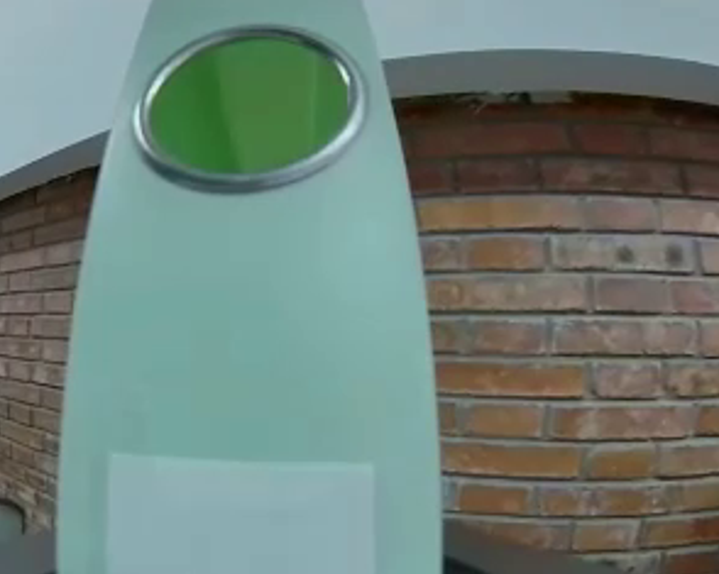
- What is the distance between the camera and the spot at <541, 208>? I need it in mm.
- Approximately 531 millimeters.
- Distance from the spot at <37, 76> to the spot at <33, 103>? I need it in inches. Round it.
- I'd say 3 inches.
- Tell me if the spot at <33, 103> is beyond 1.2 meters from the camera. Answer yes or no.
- No.
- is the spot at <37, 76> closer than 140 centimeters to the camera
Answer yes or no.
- Yes.
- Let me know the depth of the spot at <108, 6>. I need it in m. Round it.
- The camera is 0.53 meters from the spot at <108, 6>.
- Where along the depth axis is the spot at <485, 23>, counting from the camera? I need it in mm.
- It's roughly 428 millimeters from the lens.
